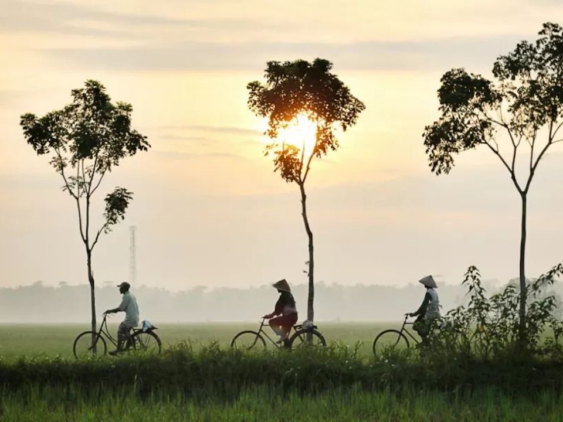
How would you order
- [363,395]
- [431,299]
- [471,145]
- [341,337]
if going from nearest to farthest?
[363,395] → [431,299] → [471,145] → [341,337]

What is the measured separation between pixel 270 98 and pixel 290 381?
1399 cm

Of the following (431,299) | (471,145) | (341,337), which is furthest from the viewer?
(341,337)

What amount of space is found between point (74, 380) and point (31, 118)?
48.5 ft

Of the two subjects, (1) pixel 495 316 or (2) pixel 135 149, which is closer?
(1) pixel 495 316

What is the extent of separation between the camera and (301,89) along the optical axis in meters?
33.6

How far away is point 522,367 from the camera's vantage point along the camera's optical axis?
22.0m

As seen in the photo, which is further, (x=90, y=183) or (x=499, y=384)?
(x=90, y=183)

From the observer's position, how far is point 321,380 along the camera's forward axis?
2217 centimetres

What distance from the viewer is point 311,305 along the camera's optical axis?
32249 mm

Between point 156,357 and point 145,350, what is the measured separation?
2.06 metres

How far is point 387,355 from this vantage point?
23124 millimetres

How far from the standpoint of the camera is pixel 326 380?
22.1 m

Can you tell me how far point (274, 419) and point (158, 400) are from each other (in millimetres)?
4087

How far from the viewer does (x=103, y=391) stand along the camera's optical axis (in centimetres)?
2151

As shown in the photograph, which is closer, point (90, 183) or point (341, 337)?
point (90, 183)

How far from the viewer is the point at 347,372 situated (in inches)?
875

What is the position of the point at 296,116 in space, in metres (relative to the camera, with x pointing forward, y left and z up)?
(34.05, -0.51, 3.25)

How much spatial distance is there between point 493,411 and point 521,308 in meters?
4.79

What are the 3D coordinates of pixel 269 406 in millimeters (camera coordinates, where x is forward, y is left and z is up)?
(19031, 231, -3756)

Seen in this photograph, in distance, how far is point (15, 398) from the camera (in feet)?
67.8

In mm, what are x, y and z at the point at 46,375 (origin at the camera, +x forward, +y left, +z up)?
(22945, 5466, -3828)

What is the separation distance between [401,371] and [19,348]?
2887 cm
